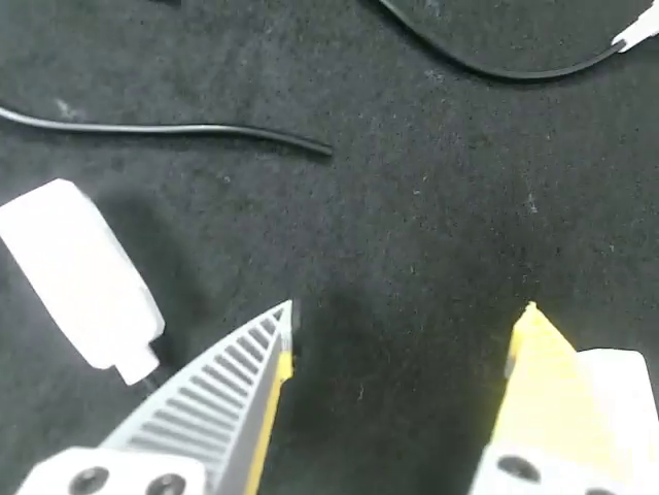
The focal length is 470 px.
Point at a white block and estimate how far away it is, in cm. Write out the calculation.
Location: (82, 273)
Edges: (29, 191), (146, 376)
Span in pixels = √((146 − 29)² + (376 − 191)²) = 219 px
True span ≈ 6.0 cm
Depth = focal length × true span / span in pixels = 470 × 6.0 / 219 = 12.9 cm
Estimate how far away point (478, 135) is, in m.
0.187
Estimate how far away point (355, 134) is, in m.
0.176
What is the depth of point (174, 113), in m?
0.163
